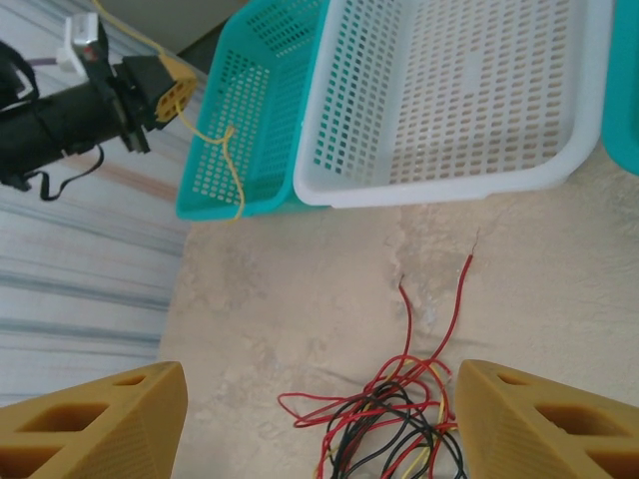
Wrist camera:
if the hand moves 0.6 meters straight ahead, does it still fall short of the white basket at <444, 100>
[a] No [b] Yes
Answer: a
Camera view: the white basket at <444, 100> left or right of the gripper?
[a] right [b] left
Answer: a
